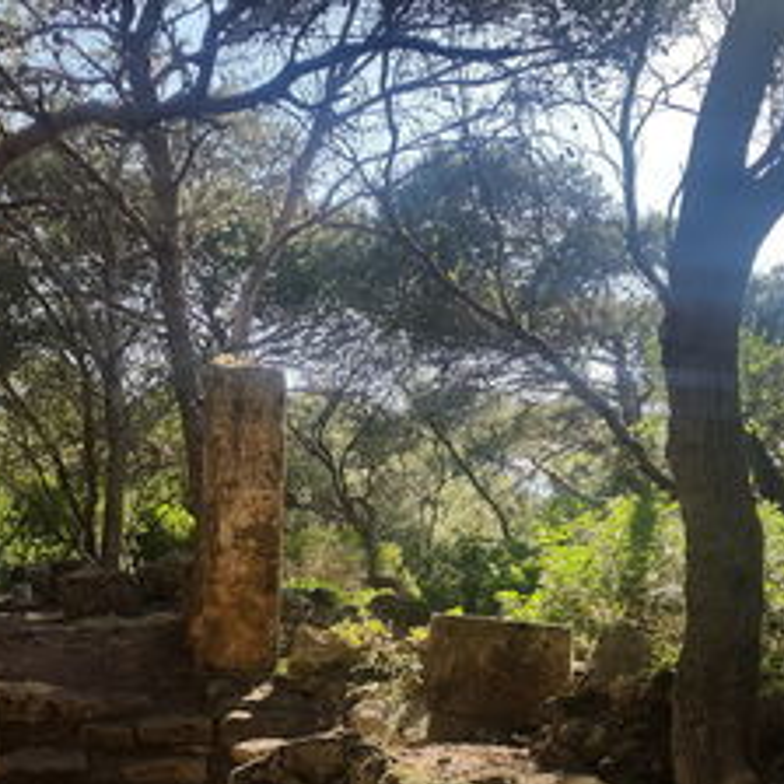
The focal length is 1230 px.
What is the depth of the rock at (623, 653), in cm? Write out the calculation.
Endpoints: (618, 621), (618, 682)
Physical size: about 24.2 cm
Size in pixels = 682 - 621 = 61 px
Depth = focal length * physical size / size in pixels = 1230 * 24.2 / 61 = 488.0 cm
